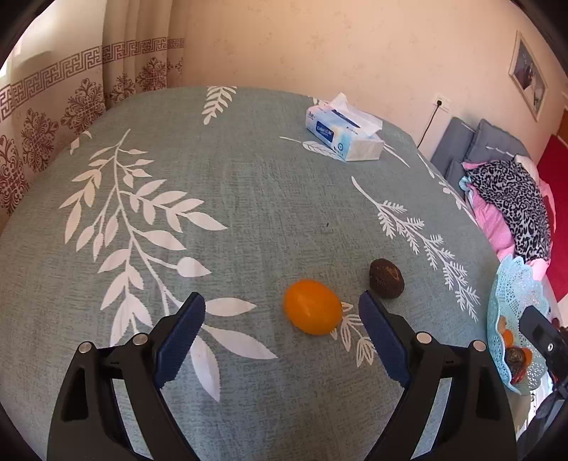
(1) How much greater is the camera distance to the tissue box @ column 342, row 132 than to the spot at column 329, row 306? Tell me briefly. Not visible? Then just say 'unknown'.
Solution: About 0.164 m further away.
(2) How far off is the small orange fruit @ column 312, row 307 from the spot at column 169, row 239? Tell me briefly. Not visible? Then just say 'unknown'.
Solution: Straight line: 0.136 m.
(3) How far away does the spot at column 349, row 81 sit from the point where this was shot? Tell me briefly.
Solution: Its depth is about 0.910 m.
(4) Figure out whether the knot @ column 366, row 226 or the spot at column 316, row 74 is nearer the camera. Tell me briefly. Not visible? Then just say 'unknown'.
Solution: unknown
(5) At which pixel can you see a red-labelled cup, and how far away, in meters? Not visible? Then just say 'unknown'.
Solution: unknown
